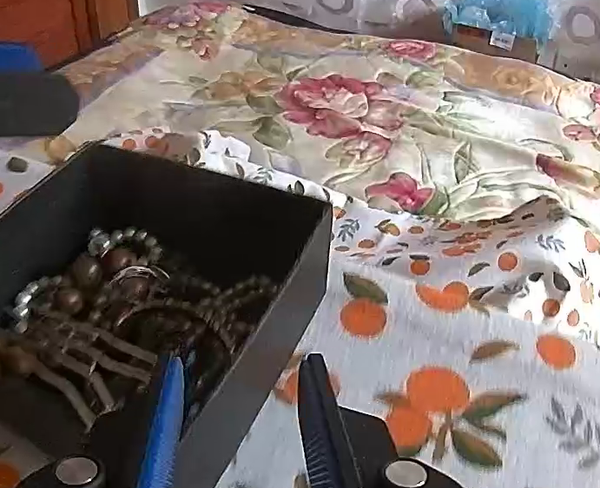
Ranking the point at x=351, y=76 and the black box @ x=250, y=354 by depth, the farther comes out as the point at x=351, y=76.
The segment joining the orange-print cloth @ x=546, y=435 and the black box @ x=250, y=354 has a length of 130 mm.
The distance between the camera and the orange-print cloth @ x=546, y=435 comes out to 196 mm.
Of the point at x=423, y=82 and the point at x=398, y=487, the more distant from the viewpoint is the point at x=423, y=82.
